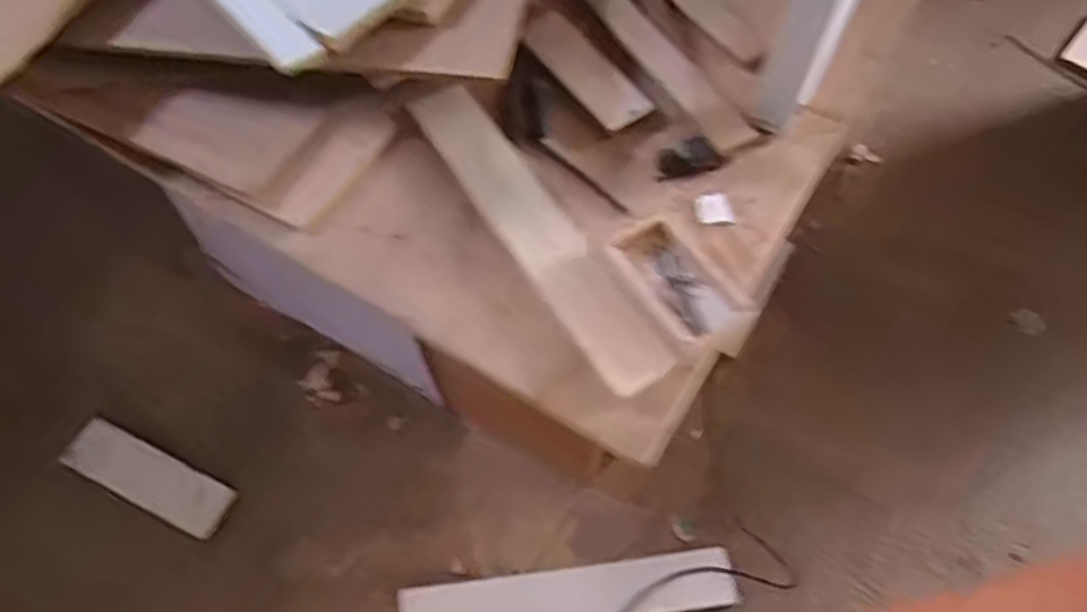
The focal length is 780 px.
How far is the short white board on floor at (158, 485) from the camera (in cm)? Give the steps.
Opposite edges: (74, 438), (223, 518)
True size ≈ 31.7 cm
Size in the image = √((223 - 74)² + (518 - 438)²) = 169 px
Distance = focal length × true size / size in the image = 780 × 31.7 / 169 = 146.3 cm
